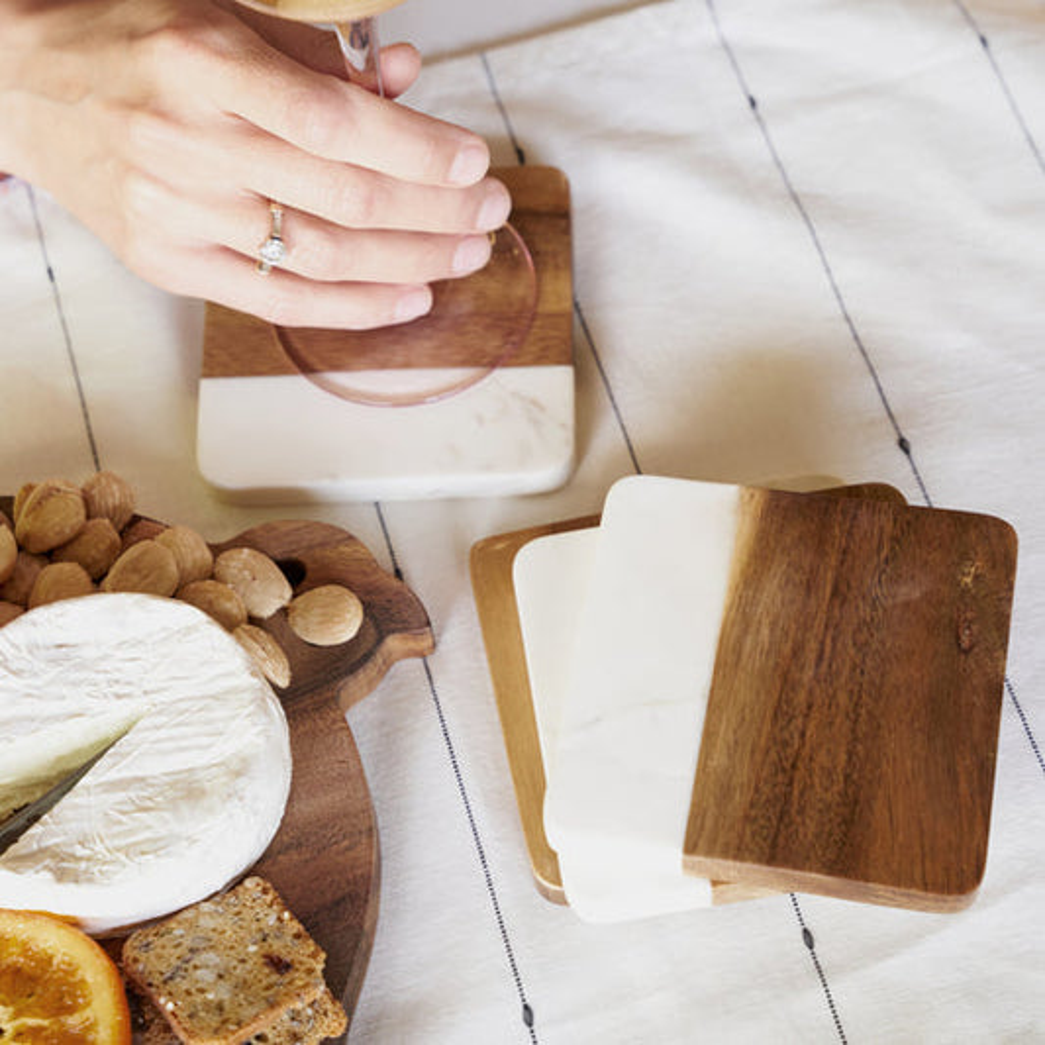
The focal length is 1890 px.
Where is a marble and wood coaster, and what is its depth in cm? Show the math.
Pixel: (406, 383)
Edge pixels: (199, 461), (571, 324)
Size in pixels = sqrt((571 - 199)**2 + (461 - 324)**2) = 396 px
Physical size ~ 10.9 cm
Depth = focal length * physical size / size in pixels = 1890 * 10.9 / 396 = 52.0 cm
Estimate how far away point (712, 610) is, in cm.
44.9
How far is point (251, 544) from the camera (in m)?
0.49
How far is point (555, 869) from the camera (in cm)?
46.3
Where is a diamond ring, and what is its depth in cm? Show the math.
Pixel: (271, 244)
Edge pixels: (265, 275), (279, 206)
Size in pixels = sqrt((279 - 265)**2 + (275 - 206)**2) = 70 px
Physical size ~ 1.8 cm
Depth = focal length * physical size / size in pixels = 1890 * 1.8 / 70 = 48.6 cm
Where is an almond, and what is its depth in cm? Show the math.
Pixel: (253, 581)
Edge pixels: (222, 553), (283, 606)
Size in pixels = sqrt((283 - 222)**2 + (606 - 553)**2) = 81 px
Physical size ~ 2.0 cm
Depth = focal length * physical size / size in pixels = 1890 * 2.0 / 81 = 46.7 cm
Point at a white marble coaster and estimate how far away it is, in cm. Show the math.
Pixel: (549, 681)
Edge pixels: (534, 540), (632, 916)
Size in pixels = sqrt((632 - 534)**2 + (916 - 540)**2) = 389 px
Physical size ~ 9.5 cm
Depth = focal length * physical size / size in pixels = 1890 * 9.5 / 389 = 46.2 cm
